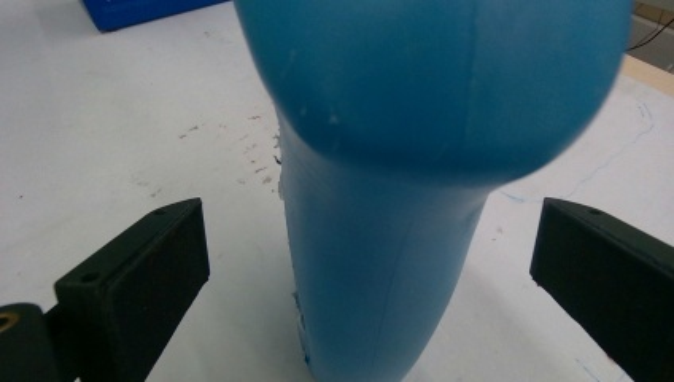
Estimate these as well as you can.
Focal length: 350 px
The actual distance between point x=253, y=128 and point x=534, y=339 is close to 21 cm.
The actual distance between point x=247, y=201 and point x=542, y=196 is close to 18 cm.
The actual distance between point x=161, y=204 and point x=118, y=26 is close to 24 cm.
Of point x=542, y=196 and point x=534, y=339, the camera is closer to point x=534, y=339.
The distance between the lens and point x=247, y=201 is 21 cm.
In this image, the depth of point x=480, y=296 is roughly 17 cm.
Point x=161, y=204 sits 21 cm from the camera.
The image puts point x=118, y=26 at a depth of 34 cm.
